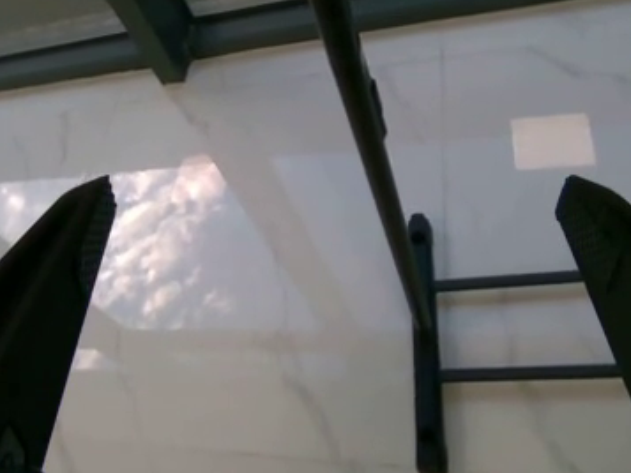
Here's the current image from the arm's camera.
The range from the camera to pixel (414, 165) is 40.8 inches.
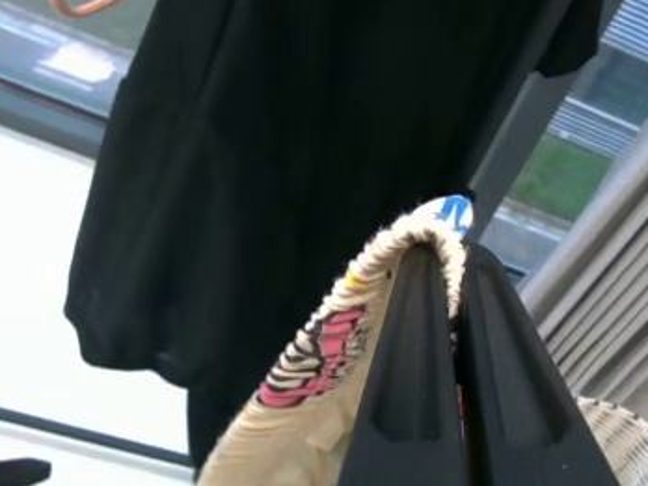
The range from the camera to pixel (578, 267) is 45.5 inches.
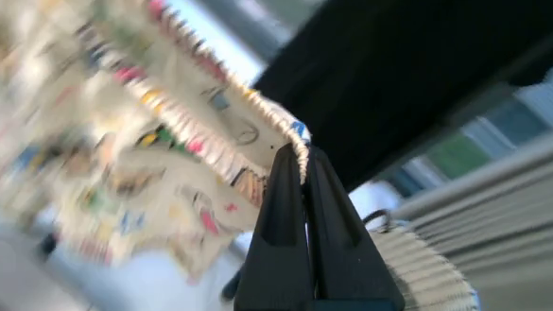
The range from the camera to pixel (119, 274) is 31.6 inches.
